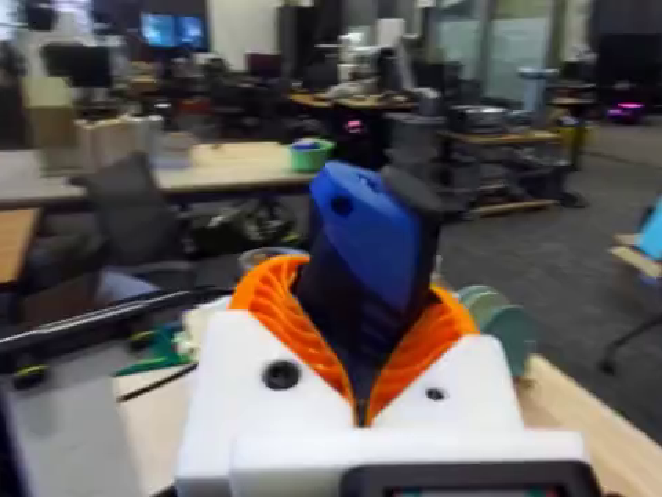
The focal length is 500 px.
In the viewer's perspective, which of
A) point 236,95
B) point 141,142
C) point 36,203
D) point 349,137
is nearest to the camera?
point 36,203

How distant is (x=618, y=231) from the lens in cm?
421.2

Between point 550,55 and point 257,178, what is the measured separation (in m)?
5.13

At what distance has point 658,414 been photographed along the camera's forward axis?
2029 mm

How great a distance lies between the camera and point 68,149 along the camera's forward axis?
2.31 metres

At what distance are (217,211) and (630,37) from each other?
5.62 meters

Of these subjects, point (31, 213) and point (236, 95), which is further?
point (236, 95)

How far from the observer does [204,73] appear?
19.406 ft

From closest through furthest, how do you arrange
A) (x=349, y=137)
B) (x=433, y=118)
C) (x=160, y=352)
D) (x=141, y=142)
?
(x=160, y=352)
(x=141, y=142)
(x=433, y=118)
(x=349, y=137)

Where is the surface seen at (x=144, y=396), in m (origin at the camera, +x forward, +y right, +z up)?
(0.719, -0.260, -0.207)

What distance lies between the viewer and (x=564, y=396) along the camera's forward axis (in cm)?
72.8

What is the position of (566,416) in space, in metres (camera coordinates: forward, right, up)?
(0.689, 0.326, -0.233)

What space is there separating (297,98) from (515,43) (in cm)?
291.2

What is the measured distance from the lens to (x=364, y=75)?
17.769 ft

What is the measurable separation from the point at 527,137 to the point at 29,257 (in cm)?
391.4

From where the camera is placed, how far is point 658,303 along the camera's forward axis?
9.750 feet

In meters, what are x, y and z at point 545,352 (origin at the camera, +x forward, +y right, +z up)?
(2.458, 1.060, -0.515)

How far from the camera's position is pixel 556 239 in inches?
155.91

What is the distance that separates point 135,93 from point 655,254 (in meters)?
4.79

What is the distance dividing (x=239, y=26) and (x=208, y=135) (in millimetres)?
1684

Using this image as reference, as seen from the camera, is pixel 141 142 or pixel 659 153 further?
pixel 659 153

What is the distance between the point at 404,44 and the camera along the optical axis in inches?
179.06
